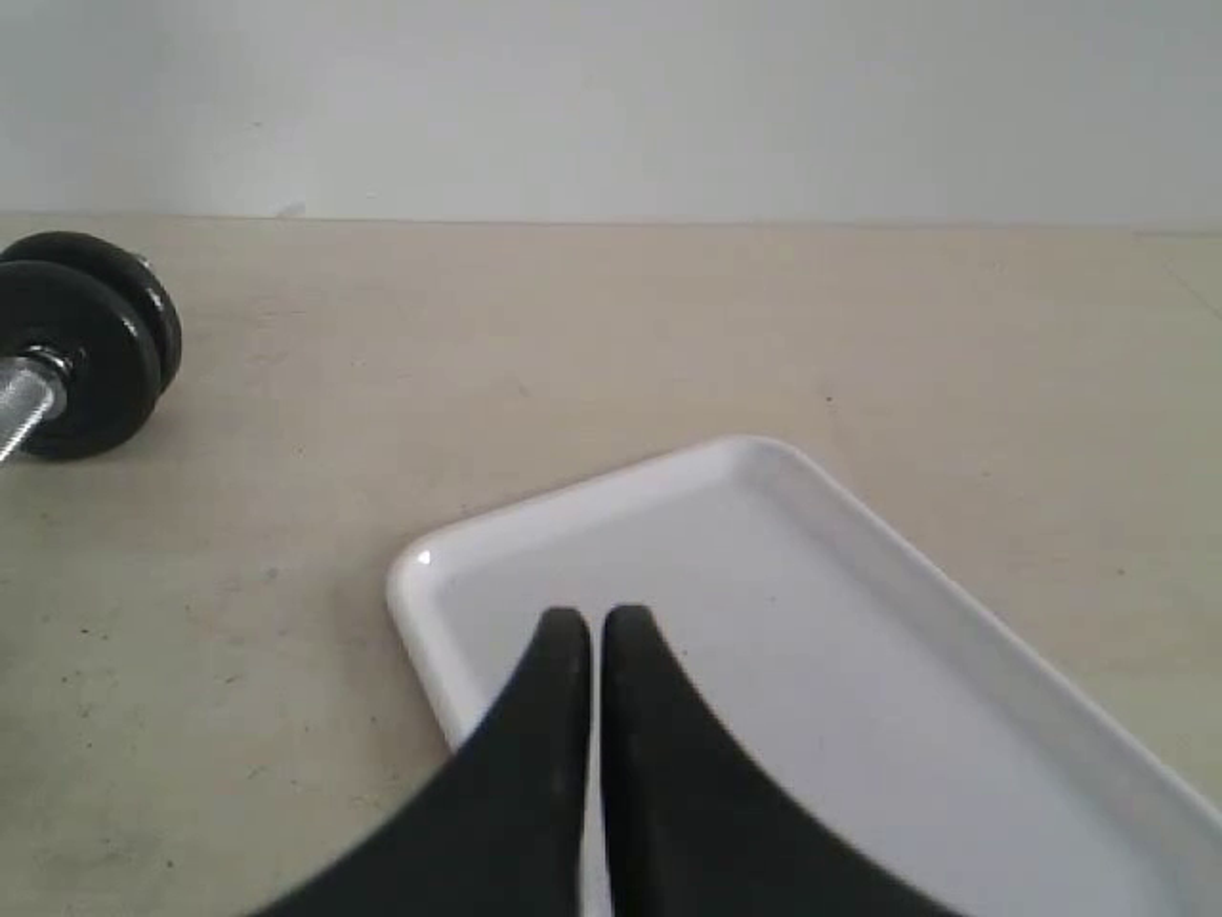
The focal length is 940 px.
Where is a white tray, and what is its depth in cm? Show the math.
Location: (936, 744)
Edges: (434, 533), (1181, 780)
Span in pixels = √((1181 − 434)² + (780 − 533)²) = 787 px
Physical span ≈ 27.7 cm
Distance from the camera = focal length × physical span / span in pixels = 940 × 27.7 / 787 = 33.1 cm
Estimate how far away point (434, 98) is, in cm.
61.4
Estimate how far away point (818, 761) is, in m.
0.313
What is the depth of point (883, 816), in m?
0.297
